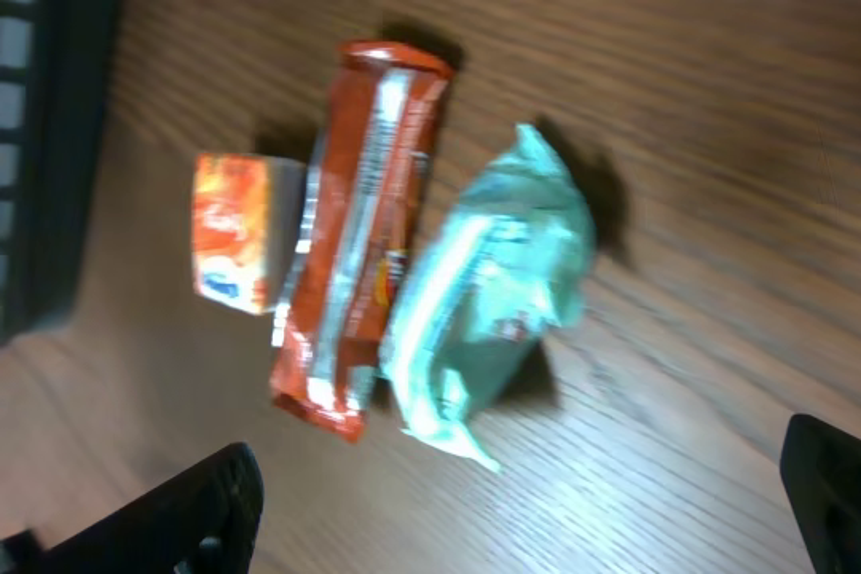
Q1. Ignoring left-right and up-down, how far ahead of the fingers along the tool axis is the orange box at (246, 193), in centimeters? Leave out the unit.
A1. 15.8

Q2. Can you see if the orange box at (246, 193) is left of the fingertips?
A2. yes

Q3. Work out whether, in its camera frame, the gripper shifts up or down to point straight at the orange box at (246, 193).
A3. up

